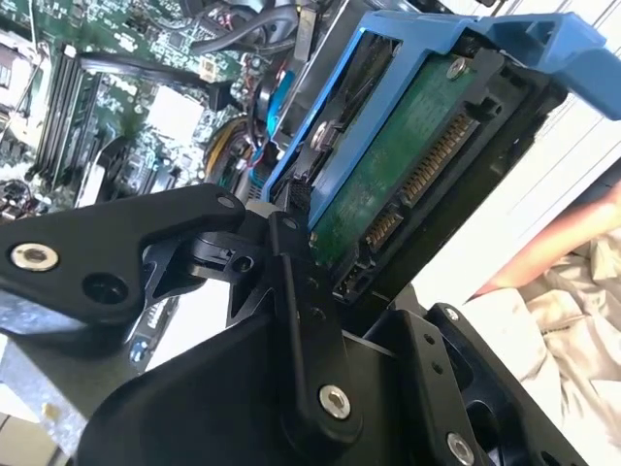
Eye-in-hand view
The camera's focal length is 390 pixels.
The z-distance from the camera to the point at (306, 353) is 69 millimeters.
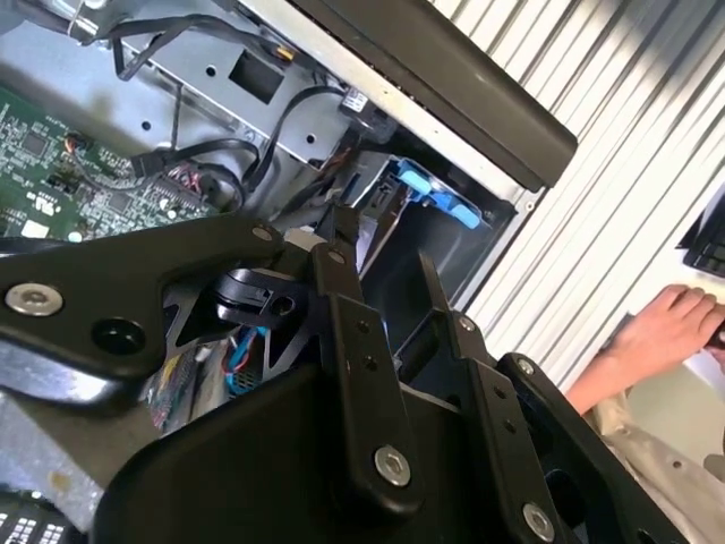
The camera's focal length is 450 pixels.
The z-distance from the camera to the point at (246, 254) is 101 millimeters.
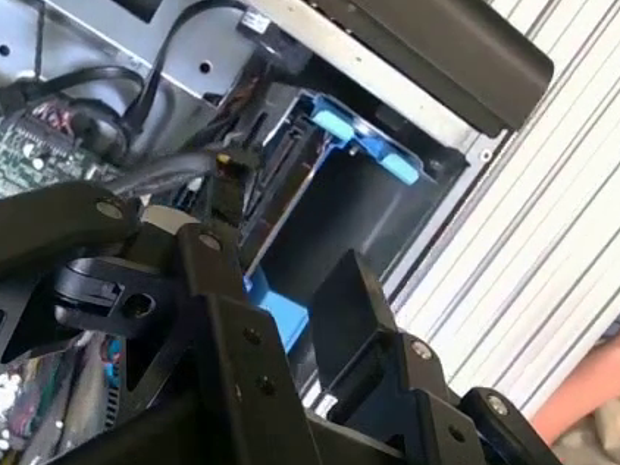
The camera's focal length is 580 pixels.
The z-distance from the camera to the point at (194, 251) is 111 millimeters.
